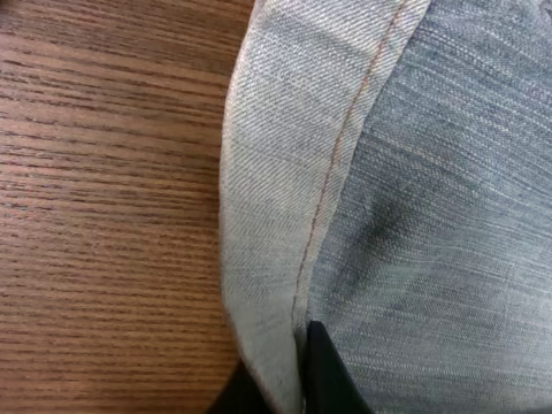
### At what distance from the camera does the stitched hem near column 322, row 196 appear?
11.1 cm

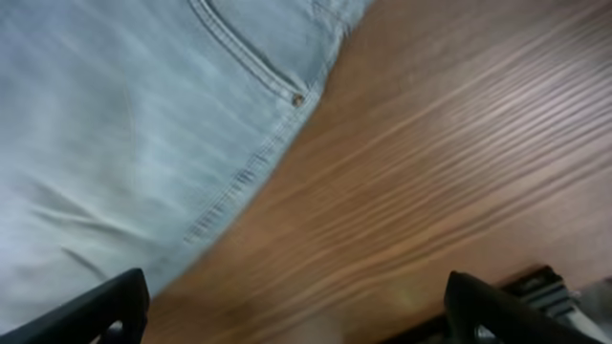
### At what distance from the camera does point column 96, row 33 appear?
20.6 cm

